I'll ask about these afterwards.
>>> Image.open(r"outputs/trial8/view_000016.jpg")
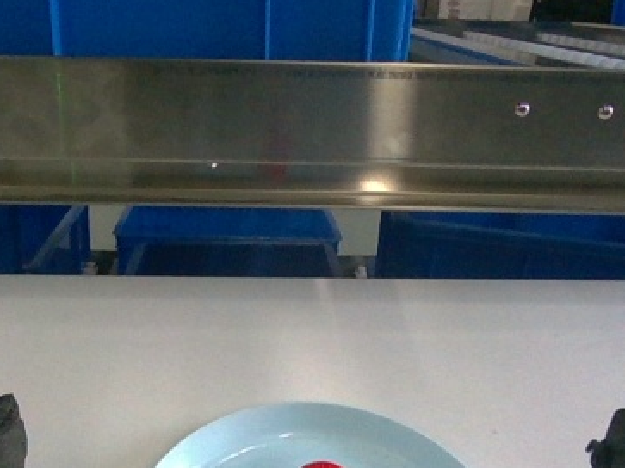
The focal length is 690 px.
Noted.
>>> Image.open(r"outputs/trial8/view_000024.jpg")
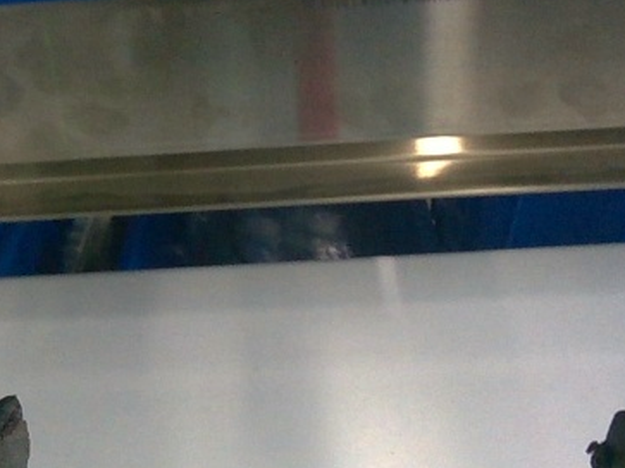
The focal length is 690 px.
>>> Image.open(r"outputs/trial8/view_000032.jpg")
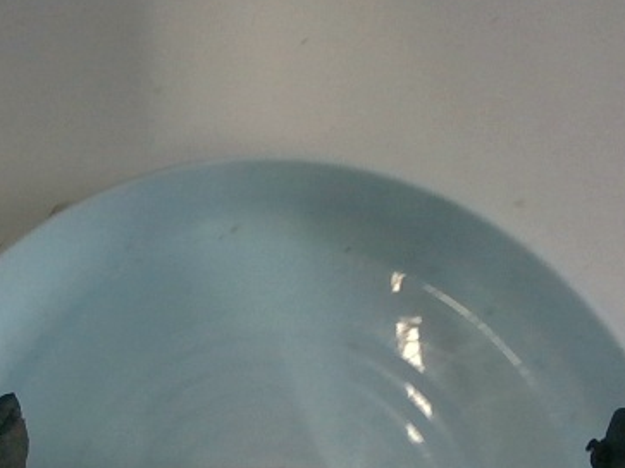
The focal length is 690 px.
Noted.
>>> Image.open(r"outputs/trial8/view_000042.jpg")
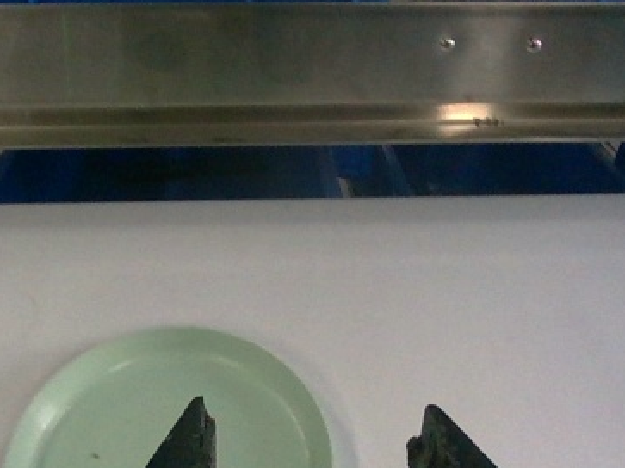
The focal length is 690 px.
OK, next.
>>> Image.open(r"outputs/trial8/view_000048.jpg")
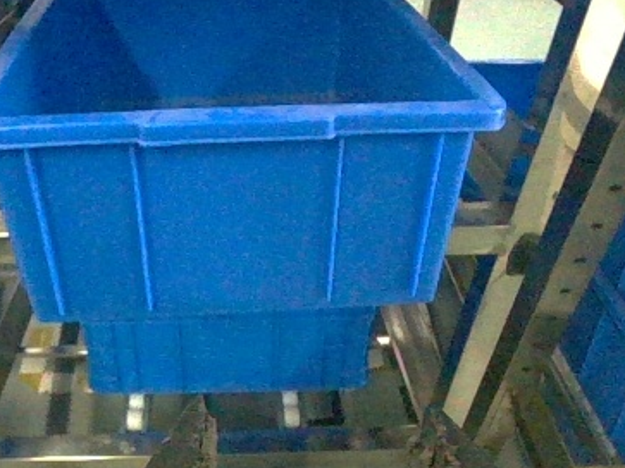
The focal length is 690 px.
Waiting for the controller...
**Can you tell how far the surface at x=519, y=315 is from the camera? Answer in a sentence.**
The depth is 86.7 centimeters.

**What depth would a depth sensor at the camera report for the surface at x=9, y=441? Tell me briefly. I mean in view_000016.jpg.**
Somewhere near 8.5 centimeters.

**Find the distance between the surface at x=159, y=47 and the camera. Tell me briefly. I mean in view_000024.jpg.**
Looks like 26.0 centimeters.

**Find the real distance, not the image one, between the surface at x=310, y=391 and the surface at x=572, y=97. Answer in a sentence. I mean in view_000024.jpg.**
It comes to 17.7 centimeters.

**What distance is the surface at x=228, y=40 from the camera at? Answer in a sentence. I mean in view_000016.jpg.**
It's roughly 43.6 centimeters from the lens.

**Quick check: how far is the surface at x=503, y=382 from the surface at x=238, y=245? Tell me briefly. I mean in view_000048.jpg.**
Looks like 57.4 centimeters.

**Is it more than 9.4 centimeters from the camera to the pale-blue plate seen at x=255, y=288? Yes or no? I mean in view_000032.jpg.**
yes

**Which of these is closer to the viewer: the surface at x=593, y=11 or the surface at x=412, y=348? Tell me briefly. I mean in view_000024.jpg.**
Looks like the surface at x=593, y=11.

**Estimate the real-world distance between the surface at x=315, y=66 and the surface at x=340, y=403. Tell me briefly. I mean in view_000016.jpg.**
roughly 21.2 centimeters

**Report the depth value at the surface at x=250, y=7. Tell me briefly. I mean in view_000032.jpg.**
About 21.9 centimeters.

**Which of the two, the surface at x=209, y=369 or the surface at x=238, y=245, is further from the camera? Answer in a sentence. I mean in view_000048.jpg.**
That's the surface at x=209, y=369.

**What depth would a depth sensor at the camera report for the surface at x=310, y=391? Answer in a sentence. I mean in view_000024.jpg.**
The camera is 33.9 centimeters from the surface at x=310, y=391.

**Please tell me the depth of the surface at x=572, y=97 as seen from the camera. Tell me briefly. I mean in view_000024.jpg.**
Roughly 28.8 centimeters.

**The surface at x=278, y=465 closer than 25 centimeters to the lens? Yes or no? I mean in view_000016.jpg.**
no

